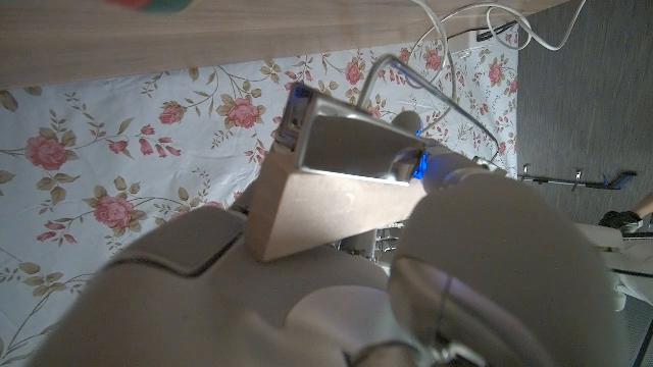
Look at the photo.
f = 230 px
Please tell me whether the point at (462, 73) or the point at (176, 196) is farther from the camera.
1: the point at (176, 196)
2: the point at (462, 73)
2
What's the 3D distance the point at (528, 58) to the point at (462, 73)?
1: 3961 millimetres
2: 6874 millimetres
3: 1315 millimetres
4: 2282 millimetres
3
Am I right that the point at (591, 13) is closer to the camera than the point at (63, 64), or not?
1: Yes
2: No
2
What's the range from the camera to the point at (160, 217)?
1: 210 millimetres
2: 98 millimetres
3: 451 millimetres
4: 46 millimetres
3
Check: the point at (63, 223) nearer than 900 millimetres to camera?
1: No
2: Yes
2
